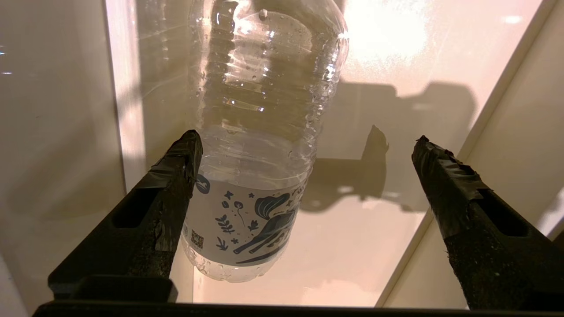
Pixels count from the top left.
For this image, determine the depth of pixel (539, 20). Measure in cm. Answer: 15.1 cm
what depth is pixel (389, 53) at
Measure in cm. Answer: 16.4 cm
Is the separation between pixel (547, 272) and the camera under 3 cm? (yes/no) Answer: no
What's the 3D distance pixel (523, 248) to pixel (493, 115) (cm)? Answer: 13.3 cm
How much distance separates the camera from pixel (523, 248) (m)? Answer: 0.075 m
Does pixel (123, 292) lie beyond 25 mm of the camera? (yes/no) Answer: yes
